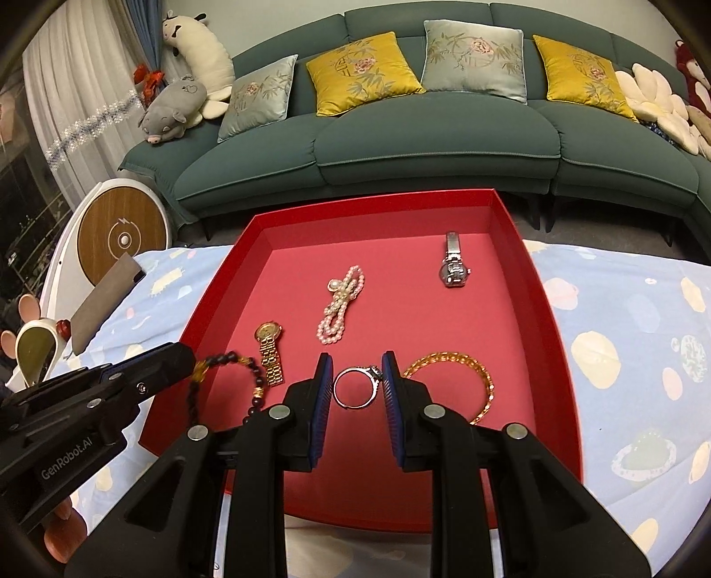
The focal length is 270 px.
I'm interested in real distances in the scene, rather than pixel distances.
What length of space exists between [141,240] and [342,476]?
119.7 cm

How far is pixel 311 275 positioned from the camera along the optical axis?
10.12 inches

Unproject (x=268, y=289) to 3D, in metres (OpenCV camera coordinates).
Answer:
(-0.085, 0.001, 0.257)

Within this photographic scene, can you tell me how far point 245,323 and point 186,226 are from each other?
143.8 cm

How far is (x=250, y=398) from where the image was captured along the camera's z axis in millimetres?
180

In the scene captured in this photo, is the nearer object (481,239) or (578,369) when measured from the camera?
(578,369)

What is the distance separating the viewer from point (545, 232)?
751 mm

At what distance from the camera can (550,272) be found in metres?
0.192

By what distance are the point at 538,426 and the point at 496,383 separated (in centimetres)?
4.2

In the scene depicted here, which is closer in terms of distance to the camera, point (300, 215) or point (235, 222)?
point (300, 215)

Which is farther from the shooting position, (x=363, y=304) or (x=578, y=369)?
(x=363, y=304)

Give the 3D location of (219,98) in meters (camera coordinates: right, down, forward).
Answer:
(-0.730, -1.019, 1.065)

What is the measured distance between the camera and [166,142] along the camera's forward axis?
891mm

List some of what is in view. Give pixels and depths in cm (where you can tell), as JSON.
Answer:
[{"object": "pearl bracelet", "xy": [341, 307]}, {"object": "gold watch", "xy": [270, 351], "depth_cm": 19.5}, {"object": "silver watch", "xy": [454, 267], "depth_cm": 20.1}, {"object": "silver ring", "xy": [357, 388]}, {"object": "gold chain bracelet", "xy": [462, 378]}, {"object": "dark beaded bracelet", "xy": [231, 378]}]

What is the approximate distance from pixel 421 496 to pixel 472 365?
88 millimetres

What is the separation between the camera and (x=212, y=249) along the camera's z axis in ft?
1.130

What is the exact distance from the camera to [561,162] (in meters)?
0.523

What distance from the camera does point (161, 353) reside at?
0.107 metres
